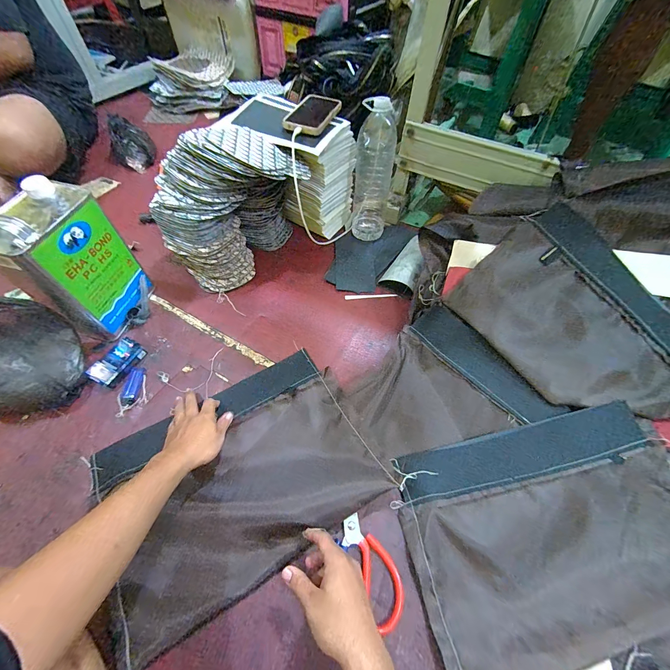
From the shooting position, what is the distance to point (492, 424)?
0.55 m

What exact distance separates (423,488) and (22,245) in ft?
2.35

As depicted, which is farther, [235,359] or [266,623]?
[235,359]

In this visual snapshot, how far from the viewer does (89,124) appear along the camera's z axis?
1027mm

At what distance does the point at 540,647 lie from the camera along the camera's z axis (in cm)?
41.0

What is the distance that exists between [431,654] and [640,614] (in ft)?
0.98

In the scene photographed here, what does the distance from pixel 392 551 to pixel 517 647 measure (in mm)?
190

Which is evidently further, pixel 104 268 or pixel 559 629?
pixel 104 268

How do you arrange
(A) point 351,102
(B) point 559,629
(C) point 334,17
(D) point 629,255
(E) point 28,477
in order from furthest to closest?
(C) point 334,17, (A) point 351,102, (D) point 629,255, (E) point 28,477, (B) point 559,629

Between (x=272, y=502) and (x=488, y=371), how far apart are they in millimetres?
452

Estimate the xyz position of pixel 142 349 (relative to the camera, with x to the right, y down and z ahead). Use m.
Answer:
(-0.398, 0.029, 0.631)

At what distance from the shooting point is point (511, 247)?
1.969ft

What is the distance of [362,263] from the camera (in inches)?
30.74

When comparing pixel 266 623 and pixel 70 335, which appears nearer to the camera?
pixel 266 623

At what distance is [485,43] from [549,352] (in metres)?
1.43

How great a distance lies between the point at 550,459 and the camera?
1.643ft

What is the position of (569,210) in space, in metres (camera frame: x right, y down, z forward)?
(0.466, -0.248, 0.606)

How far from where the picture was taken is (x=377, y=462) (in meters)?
0.50

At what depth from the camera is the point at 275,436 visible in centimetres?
54.5

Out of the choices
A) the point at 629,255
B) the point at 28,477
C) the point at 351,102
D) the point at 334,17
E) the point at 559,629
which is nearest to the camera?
the point at 559,629

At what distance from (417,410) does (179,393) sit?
45.9cm

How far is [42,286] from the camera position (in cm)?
50.5

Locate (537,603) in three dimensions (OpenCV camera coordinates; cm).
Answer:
(28.9, 38.4, 43.6)
